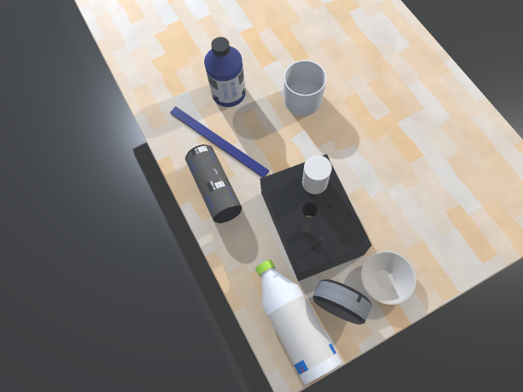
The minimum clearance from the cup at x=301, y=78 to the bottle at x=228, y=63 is 2.9 inches.
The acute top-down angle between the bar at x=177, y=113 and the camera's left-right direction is 38 deg.
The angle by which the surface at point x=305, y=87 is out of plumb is 90 deg.
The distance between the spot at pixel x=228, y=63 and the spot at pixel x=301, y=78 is 6.4 inches.
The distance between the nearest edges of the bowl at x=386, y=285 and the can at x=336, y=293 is 0.6 inches.
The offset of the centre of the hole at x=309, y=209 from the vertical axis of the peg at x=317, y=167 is 1.9 inches.
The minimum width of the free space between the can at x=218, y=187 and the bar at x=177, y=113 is 0.9 inches.
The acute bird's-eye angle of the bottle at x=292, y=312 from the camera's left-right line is 62 deg.
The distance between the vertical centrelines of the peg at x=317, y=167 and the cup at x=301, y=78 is 7.9 inches.
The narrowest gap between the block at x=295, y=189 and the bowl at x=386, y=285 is 0.3 inches.
